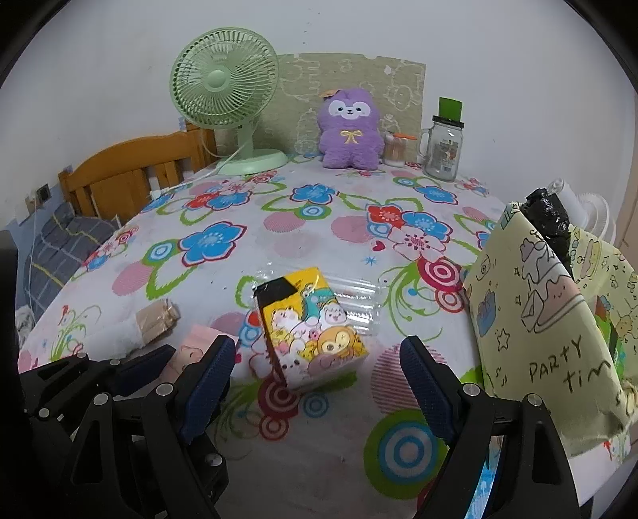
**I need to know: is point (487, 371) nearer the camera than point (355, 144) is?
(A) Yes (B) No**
A

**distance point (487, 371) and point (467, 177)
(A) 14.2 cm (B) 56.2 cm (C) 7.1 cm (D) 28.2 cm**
B

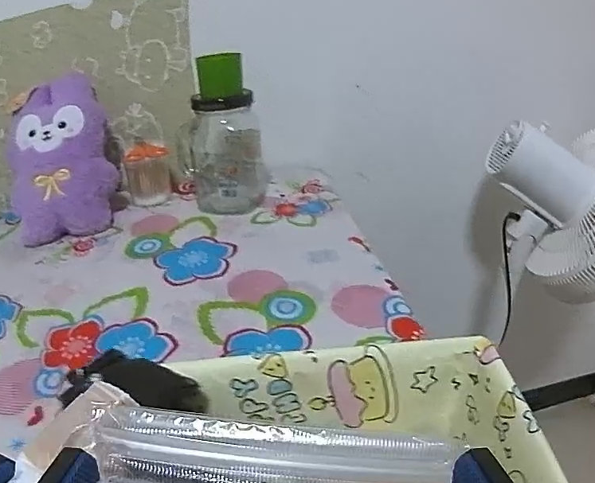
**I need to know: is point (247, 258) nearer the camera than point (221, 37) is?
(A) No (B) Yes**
B

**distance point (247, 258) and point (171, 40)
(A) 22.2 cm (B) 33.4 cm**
B

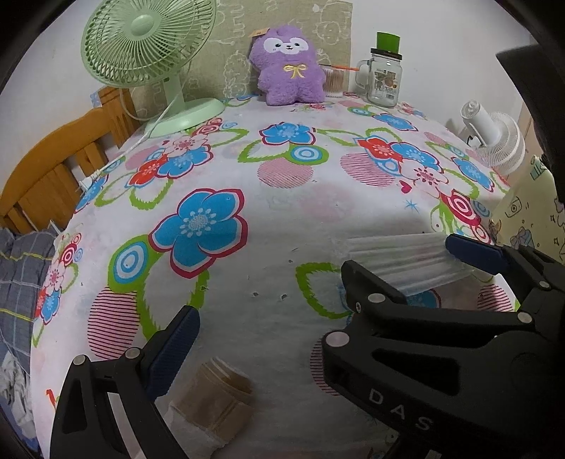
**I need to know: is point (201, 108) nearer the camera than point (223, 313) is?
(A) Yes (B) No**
B

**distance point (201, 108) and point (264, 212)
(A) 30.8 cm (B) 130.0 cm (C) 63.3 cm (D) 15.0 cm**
A

